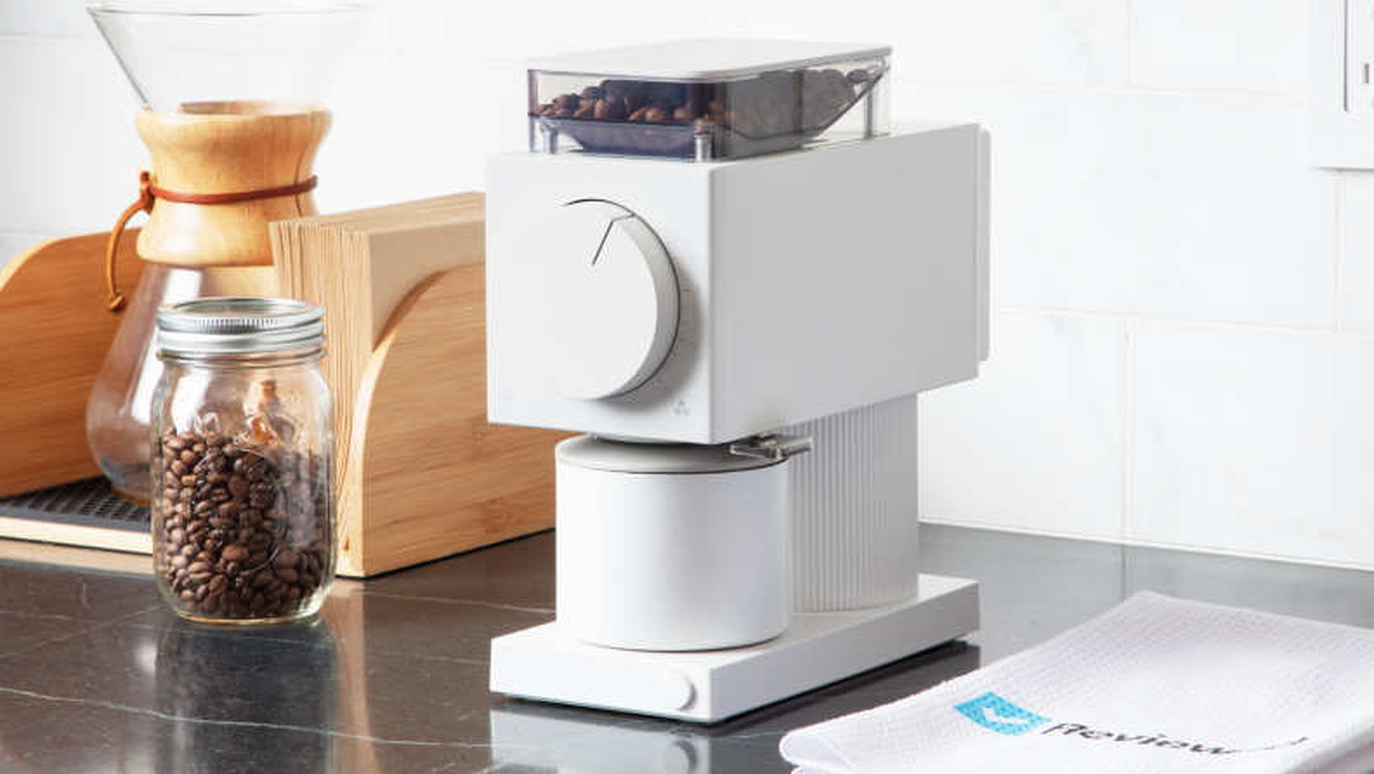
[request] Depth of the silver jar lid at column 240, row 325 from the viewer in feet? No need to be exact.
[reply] 4ft.
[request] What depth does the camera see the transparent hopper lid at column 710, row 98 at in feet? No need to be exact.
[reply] 3ft.
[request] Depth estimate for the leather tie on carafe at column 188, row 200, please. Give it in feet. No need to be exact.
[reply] 4ft.
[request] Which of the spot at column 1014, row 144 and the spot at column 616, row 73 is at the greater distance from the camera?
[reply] The spot at column 1014, row 144.
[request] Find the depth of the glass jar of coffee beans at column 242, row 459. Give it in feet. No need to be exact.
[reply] 4ft.
